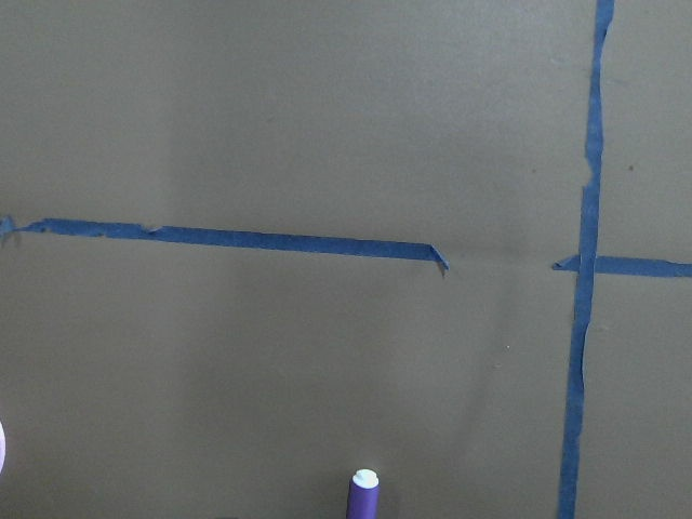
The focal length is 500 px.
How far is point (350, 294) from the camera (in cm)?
30.7
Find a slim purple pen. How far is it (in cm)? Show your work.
Position in the image: (363, 491)
Edge pixels: (350, 493), (378, 496)
Size in pixels = √((378 - 350)² + (496 - 493)²) = 28 px
Physical size ≈ 1.6 cm
Depth = focal length × physical size / size in pixels = 500 × 1.6 / 28 = 28.6 cm
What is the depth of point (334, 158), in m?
0.309
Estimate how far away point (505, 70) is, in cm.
30.1
